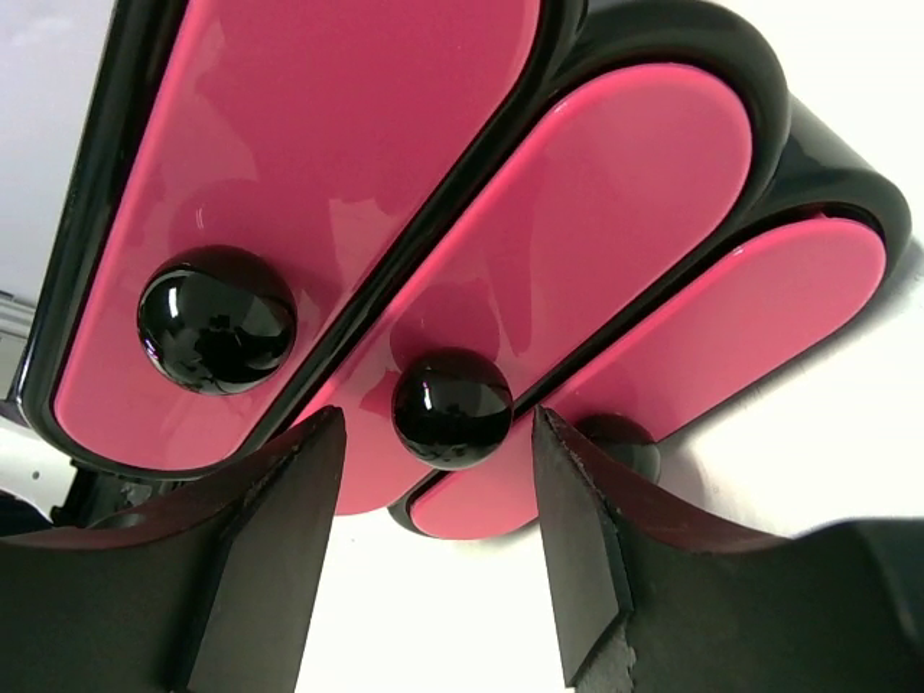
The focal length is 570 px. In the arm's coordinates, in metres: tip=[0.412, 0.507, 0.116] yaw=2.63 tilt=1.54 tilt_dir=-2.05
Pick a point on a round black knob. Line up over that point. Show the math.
Round black knob: pixel (217, 314)
Where the gripper would land: (438, 418)
Gap right in the picture ≈ 0.011 m, after correcting for the viewing angle (in raw pixels, the point is left of the landing spot)
Gap up in the picture ≈ -0.005 m, after correcting for the viewing angle (in raw pixels, the point is above the landing spot)
Picture right, in the arm's axes = (cos(yaw), sin(yaw)) = (cos(2.63), sin(2.63)) = (-0.872, 0.490)
Picture up, in the arm's axes = (-sin(yaw), cos(yaw)) = (-0.490, -0.872)
Move = gap right * picture right + gap up * picture up = 0.011 * (-0.872, 0.490) + (-0.005) * (-0.490, -0.872) = (-0.007, 0.010) m
New position = tip + move = (0.412, 0.507) + (-0.007, 0.010) = (0.405, 0.517) m
Length of the move = sqrt((-0.007)^2 + 0.010^2) = 0.012 m
Already lined up (within 0.02 m)? 0.012 < 0.02, so yes
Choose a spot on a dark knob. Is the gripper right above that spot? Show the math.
Dark knob: pixel (614, 433)
Where the gripper would land: (438, 418)
Gap right in the picture ≈ 0.016 m
Gap up in the picture ≈ 0.006 m, after correcting for the viewing angle (in raw pixels, the point is below the landing spot)
Picture right, in the arm's axes = (cos(yaw), sin(yaw)) = (cos(2.63), sin(2.63)) = (-0.872, 0.490)
Picture up, in the arm's axes = (-sin(yaw), cos(yaw)) = (-0.490, -0.872)
Move = gap right * picture right + gap up * picture up = 0.016 * (-0.872, 0.490) + 0.006 * (-0.490, -0.872) = (-0.017, 0.003) m
New position = tip + move = (0.412, 0.507) + (-0.017, 0.003) = (0.395, 0.510) m
Length of the move = sqrt((-0.017)^2 + 0.003^2) = 0.017 m
Lined up (within 0.02 m)? 0.017 < 0.02, so yes
